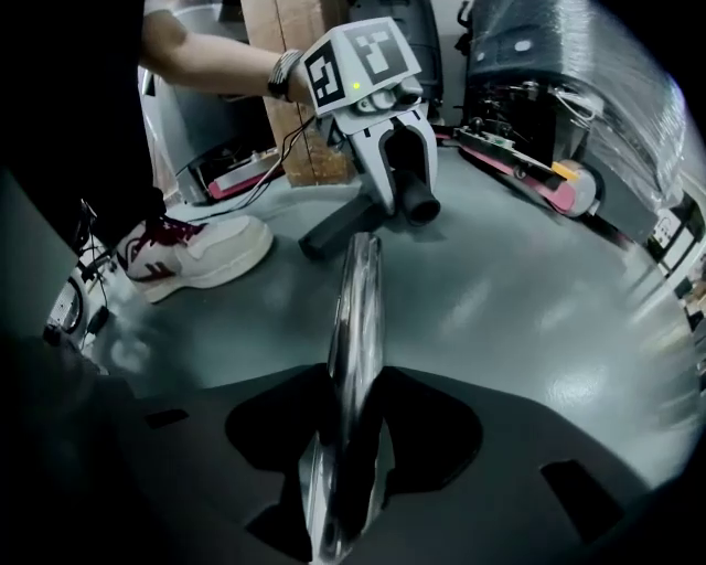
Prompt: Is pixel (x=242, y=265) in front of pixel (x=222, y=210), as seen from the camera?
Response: Yes

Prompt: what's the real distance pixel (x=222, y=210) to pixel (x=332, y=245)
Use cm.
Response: My estimate is 41.7 centimetres.

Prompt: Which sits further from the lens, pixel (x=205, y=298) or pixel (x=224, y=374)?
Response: Pixel (x=205, y=298) is further away.

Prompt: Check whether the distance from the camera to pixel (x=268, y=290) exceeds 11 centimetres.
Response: Yes

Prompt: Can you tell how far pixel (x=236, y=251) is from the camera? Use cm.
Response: Pixel (x=236, y=251) sits about 16.9 centimetres away.

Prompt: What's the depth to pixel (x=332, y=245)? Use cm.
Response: I'd estimate 18.0 centimetres.

